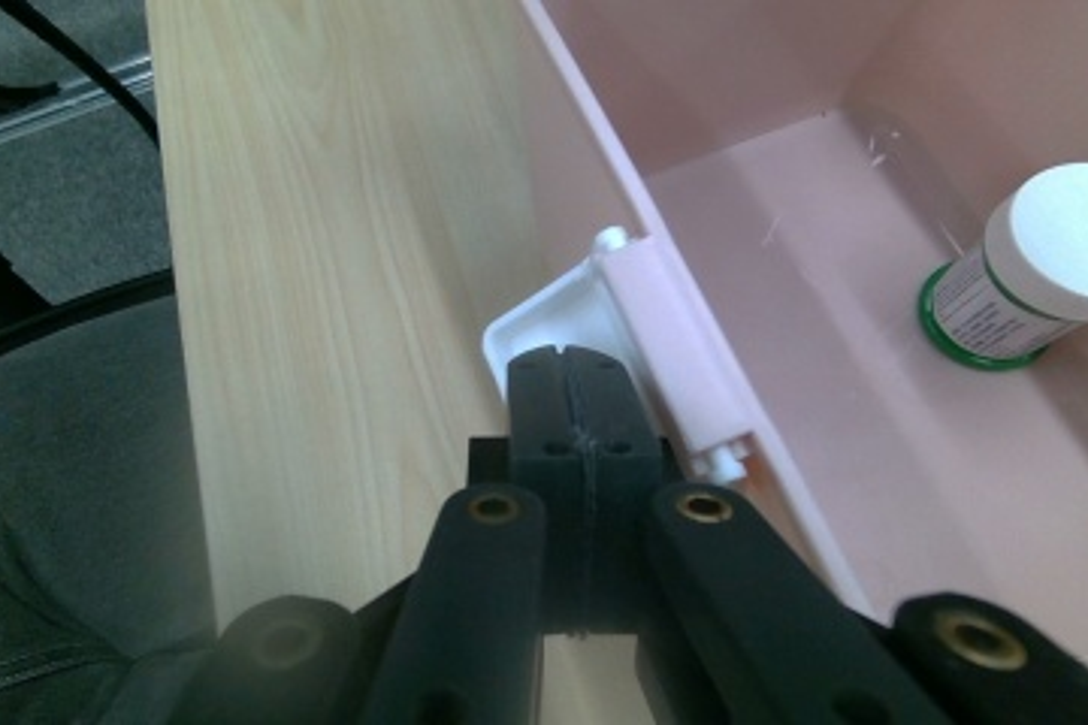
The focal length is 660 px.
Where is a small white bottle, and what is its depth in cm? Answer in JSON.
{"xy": [1050, 279], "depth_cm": 16.1}
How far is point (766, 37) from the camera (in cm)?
20.4
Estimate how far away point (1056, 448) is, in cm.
19.8
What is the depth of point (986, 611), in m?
0.058
